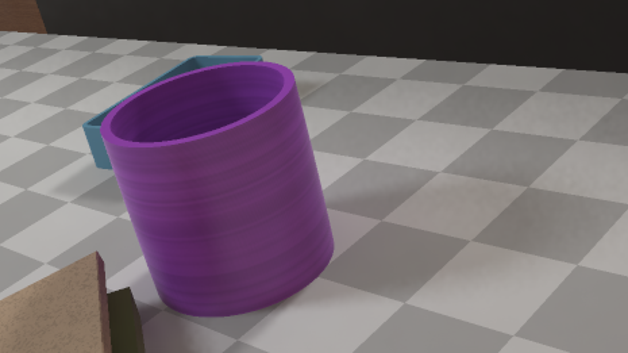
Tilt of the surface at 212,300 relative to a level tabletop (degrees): 88
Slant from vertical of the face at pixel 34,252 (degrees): 90
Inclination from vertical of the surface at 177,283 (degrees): 1
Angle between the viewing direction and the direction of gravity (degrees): 64
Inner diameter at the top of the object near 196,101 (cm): 7
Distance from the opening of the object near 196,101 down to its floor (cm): 7
